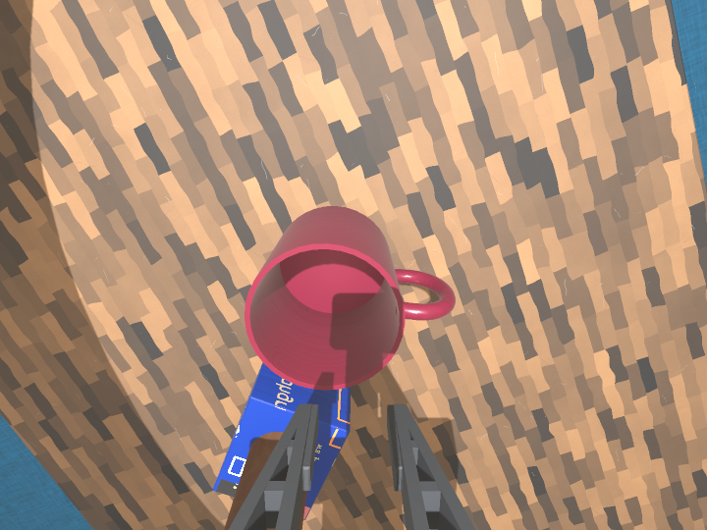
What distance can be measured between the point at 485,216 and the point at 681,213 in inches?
5.65

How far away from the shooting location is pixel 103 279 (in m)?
0.344

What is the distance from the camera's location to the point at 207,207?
12.84 inches

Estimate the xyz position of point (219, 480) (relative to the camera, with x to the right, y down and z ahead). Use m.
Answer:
(-0.089, 0.143, 0.296)

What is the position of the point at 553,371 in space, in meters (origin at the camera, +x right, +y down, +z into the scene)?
(0.165, 0.088, 0.368)

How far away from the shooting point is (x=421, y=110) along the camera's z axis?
0.304 m

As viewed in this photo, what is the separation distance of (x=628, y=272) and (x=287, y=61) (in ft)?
0.966

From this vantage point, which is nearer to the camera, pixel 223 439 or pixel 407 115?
pixel 407 115

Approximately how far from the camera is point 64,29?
290mm

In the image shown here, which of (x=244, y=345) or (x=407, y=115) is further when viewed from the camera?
(x=244, y=345)

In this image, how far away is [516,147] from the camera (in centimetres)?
31.2

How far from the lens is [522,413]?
0.381 m

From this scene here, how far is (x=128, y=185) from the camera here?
0.321 meters

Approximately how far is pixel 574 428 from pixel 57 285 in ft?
1.450

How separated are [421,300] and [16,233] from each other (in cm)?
31.1

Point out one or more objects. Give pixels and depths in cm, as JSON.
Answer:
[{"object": "mug", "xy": [334, 301], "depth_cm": 34.5}]

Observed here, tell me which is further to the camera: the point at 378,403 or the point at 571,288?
the point at 378,403

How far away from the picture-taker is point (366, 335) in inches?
11.63
